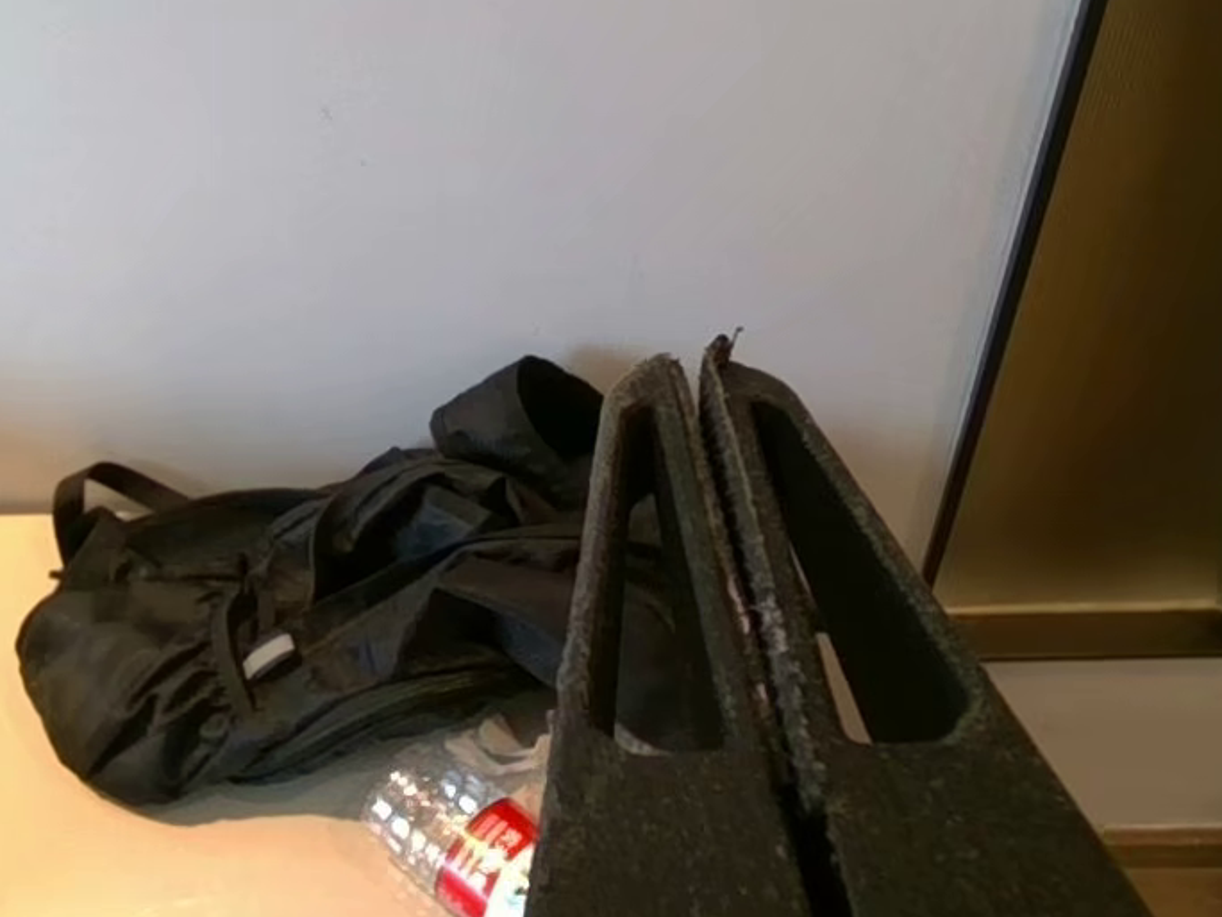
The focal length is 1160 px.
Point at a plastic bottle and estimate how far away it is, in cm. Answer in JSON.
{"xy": [456, 833], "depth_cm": 62.9}
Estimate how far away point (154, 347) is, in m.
0.765
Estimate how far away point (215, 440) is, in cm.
83.4
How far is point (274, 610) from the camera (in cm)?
70.1
